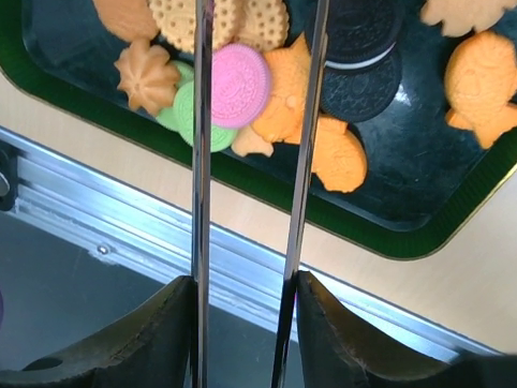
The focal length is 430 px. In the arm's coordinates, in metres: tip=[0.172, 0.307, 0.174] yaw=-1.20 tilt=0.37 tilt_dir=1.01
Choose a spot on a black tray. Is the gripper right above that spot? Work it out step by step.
Black tray: at (421, 159)
Going straight down, the gripper lands at: (301, 140)
Error right in the image ≈ 0.074 m
Error up in the image ≈ -0.012 m
Image right, in the arm's axes = (cos(yaw), sin(yaw)) = (cos(-1.20), sin(-1.20)) = (0.362, -0.932)
Image up, in the arm's axes = (-sin(yaw), cos(yaw)) = (0.932, 0.362)
Move = error right × image right + error up × image up = 0.074 × (0.362, -0.932) + (-0.012) × (0.932, 0.362) = (0.016, -0.073) m
New position = tip + move = (0.172, 0.307) + (0.016, -0.073) = (0.188, 0.234) m
Distance to move = √(0.016² + (-0.073)²) = 0.075 m
Lined up (within 0.02 m)? 0.075 ≥ 0.02, so no
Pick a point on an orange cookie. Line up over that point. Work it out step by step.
Orange cookie: at (148, 76)
Going straight down, the gripper lands at: (301, 140)
Error right in the image ≈ -0.091 m
Error up in the image ≈ 0.037 m
Image right, in the arm's axes = (cos(yaw), sin(yaw)) = (cos(-1.20), sin(-1.20)) = (0.362, -0.932)
Image up, in the arm's axes = (-sin(yaw), cos(yaw)) = (0.932, 0.362)
Move = error right × image right + error up × image up = -0.091 × (0.362, -0.932) + 0.037 × (0.932, 0.362) = (0.002, 0.098) m
New position = tip + move = (0.172, 0.307) + (0.002, 0.098) = (0.174, 0.405) m
Distance to move = √(0.002² + 0.098²) = 0.098 m
Lined up already (within 0.02 m)? 0.098 ≥ 0.02, so no
